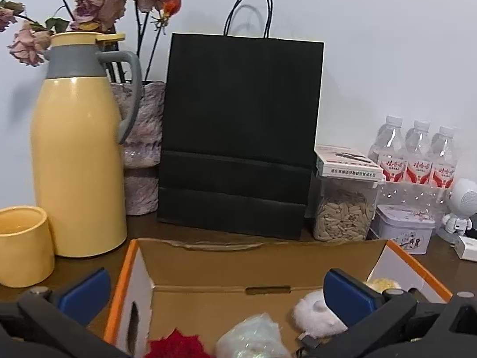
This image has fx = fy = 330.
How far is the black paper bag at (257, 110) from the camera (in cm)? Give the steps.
Real size ≈ 24.6 cm
Edge pixels: (165, 101), (317, 116)
Apparent size = √((317 - 165)² + (116 - 101)²) = 153 px
Depth = focal length × real size / apparent size = 330 × 24.6 / 153 = 53.1 cm
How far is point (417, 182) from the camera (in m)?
0.541
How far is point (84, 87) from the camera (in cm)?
38.5
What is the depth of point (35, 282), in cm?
35.8
